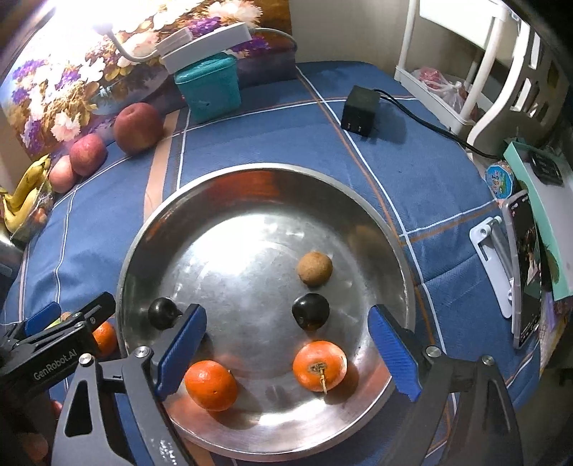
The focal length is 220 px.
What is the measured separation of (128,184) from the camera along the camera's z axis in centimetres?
22.1

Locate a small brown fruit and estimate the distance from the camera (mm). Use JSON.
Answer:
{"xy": [314, 268], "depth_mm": 151}

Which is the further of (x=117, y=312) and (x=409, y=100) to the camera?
(x=409, y=100)

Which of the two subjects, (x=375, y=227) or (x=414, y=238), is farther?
(x=414, y=238)

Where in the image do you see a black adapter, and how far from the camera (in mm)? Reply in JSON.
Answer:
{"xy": [359, 105], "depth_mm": 196}

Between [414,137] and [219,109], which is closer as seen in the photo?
[414,137]

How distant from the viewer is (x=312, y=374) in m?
0.119

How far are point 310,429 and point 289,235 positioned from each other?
6.09 inches

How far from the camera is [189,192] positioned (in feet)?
0.568

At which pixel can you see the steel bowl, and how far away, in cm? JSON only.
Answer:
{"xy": [143, 251], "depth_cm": 16.1}

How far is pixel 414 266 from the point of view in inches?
6.54

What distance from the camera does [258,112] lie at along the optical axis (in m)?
0.252

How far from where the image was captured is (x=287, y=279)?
17.2 centimetres

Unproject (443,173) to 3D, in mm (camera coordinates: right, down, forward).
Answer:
(190, -87, 203)

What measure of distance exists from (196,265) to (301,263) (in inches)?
3.61

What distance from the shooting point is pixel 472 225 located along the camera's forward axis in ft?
0.583

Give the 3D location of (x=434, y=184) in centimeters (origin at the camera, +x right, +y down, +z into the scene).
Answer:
(16.7, -6.9, 19.7)

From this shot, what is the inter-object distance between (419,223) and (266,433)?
0.722ft

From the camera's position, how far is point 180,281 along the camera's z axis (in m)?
0.176

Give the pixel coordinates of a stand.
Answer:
[486,254]

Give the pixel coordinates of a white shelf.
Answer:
(487,61)

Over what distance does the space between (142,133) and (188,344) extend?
274mm
